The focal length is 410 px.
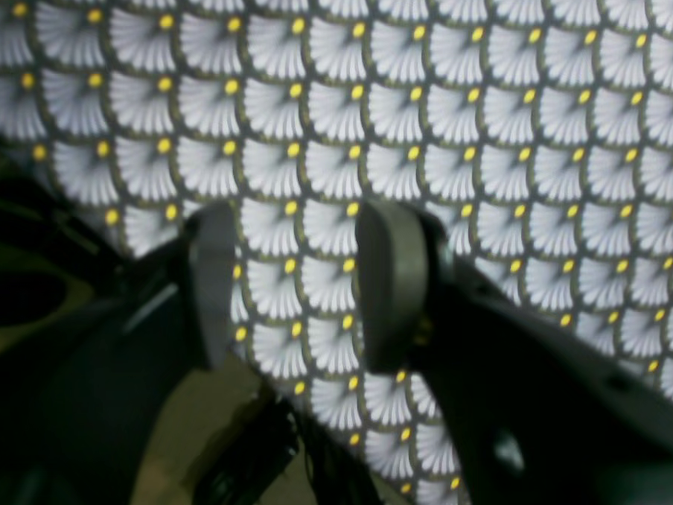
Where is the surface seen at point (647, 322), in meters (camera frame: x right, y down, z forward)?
(0.163, 0.037, 0.227)

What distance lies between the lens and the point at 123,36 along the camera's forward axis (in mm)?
166

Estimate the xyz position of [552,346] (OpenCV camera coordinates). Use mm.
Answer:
(32, 14, 64)

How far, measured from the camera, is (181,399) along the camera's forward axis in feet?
3.087

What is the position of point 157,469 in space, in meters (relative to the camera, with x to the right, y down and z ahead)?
(-0.431, 0.522, 0.936)

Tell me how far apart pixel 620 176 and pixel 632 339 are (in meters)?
0.086

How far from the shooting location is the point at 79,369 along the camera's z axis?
0.058 metres

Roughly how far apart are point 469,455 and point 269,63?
168 mm

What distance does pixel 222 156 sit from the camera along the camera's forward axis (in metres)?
0.179

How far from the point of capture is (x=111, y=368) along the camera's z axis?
6.5cm

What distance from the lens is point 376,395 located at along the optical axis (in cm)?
20.5

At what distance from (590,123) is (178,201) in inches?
8.06

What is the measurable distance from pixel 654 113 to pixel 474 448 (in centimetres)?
22.1

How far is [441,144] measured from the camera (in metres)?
0.199

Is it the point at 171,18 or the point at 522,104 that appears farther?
the point at 522,104

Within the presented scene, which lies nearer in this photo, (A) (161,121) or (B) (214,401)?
(A) (161,121)

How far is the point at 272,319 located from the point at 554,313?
5.64 inches

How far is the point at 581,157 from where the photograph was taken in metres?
0.212

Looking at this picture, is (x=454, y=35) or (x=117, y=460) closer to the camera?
(x=117, y=460)

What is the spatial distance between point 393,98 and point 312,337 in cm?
12.0

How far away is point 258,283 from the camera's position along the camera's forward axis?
7.43 inches

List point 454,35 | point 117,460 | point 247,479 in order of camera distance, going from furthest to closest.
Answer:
point 247,479 > point 454,35 > point 117,460

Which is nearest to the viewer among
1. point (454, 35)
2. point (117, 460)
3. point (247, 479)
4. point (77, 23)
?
point (117, 460)
